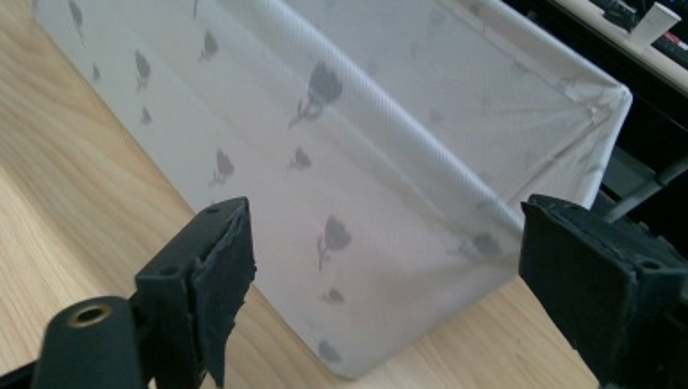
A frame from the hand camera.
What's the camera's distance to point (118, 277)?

approx. 267mm

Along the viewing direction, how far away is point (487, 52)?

approx. 386mm

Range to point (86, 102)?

approx. 347mm

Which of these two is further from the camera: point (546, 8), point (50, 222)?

point (546, 8)

